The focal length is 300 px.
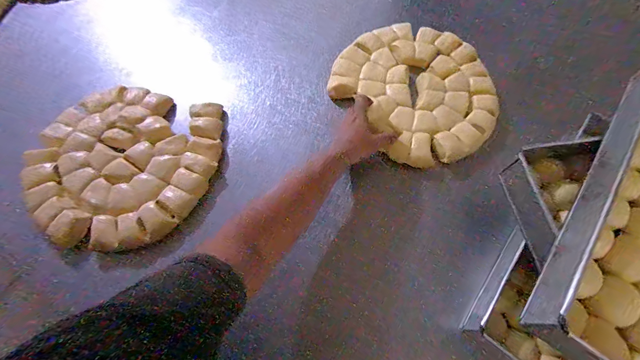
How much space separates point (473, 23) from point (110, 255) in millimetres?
908

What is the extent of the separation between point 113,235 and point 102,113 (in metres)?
0.232

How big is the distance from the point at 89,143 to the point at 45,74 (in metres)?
0.387

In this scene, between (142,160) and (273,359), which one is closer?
(273,359)

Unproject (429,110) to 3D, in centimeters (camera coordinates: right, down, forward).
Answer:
(19.8, -12.6, 53.7)

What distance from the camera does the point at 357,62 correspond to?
57.9 cm

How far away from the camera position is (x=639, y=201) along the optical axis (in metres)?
0.322

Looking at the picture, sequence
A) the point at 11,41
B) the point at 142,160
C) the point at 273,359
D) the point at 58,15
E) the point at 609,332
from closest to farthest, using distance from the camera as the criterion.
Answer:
the point at 609,332 < the point at 273,359 < the point at 142,160 < the point at 11,41 < the point at 58,15

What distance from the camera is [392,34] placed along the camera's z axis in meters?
0.615

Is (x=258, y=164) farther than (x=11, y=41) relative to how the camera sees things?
No

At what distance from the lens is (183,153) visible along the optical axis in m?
0.497

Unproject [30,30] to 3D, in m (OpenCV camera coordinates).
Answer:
(-0.634, -0.327, 0.650)

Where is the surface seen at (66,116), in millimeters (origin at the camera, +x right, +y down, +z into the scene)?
(-461, -115, 540)

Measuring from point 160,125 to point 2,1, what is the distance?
2.022ft

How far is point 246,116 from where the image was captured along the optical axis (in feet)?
1.823

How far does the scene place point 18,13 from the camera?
62.5 centimetres

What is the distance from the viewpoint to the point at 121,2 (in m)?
0.765

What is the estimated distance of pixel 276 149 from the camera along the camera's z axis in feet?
1.740

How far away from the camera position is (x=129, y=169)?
1.592 ft

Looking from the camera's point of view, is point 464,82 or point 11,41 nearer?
point 464,82

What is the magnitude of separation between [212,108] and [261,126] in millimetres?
92

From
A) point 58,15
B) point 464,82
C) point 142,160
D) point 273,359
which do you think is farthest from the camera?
point 58,15

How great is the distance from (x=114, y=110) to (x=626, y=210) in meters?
0.732
